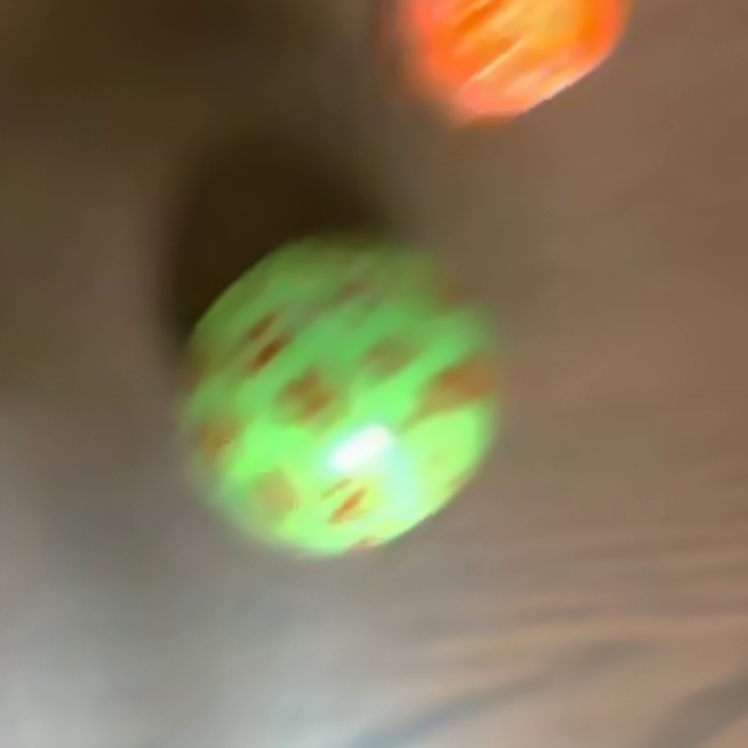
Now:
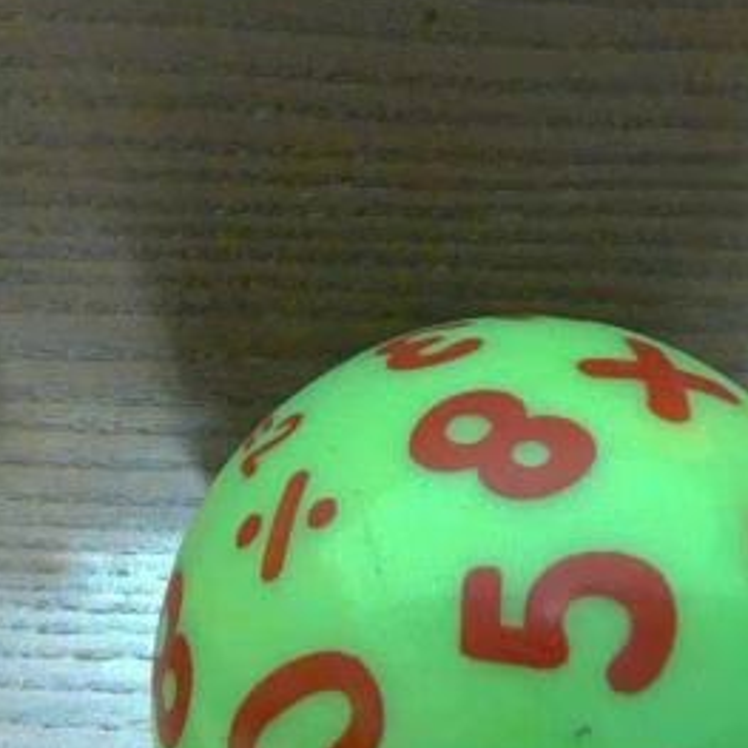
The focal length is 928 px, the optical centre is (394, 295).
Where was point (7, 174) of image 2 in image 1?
[89, 208]
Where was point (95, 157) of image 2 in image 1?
[135, 199]
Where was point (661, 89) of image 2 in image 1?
[402, 163]
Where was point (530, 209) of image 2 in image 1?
[347, 219]
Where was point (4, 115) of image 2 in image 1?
[89, 179]
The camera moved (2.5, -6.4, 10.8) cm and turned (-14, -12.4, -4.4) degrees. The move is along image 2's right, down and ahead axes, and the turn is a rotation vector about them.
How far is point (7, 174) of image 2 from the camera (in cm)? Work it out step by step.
In image 1: (89, 208)
Lens distortion: small
Without the rotation = (89, 208) rotated by (14, 12.4, 4.4) degrees = (306, -38)
Parallax in x = 306 - 7 = 299 px
Pixels from centre = 306 - 394 = -88 px
Depth = (focal length × move right - pixels from centre × move ahead) / parallax = (928 × 2.5 - (-88) × 10.8) / 299 = (2320 - (-950.4)) / 299 = 3270.4 / 299 = 10.9 cm
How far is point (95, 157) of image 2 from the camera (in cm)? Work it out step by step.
In image 1: (135, 199)
Lens distortion: small
Without the rotation = (135, 199) rotated by (14, 12.4, 4.4) degrees = (351, -46)
Parallax in x = 351 - 95 = 256 px
Pixels from centre = 351 - 394 = -43 px
Depth = (focal length × move right - pixels from centre × move ahead) / parallax = (928 × 2.5 - (-43) × 10.8) / 256 = (2320 - (-464.4)) / 256 = 2784.4 / 256 = 10.9 cm
